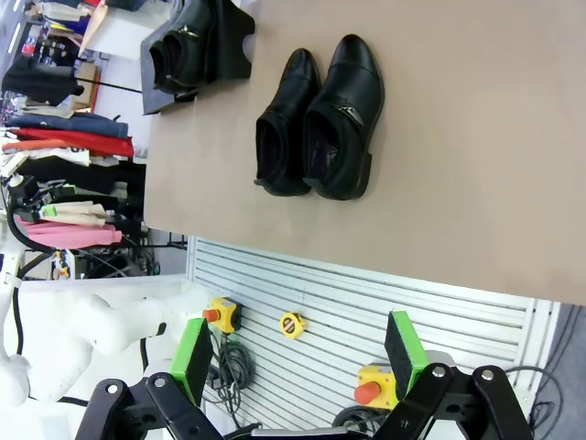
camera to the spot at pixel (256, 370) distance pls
The spot at pixel (256, 370) sits about 86.8 cm away.
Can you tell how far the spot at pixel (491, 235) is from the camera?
I'd say 37.6 cm.
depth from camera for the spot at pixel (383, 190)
48.2 cm, roughly.
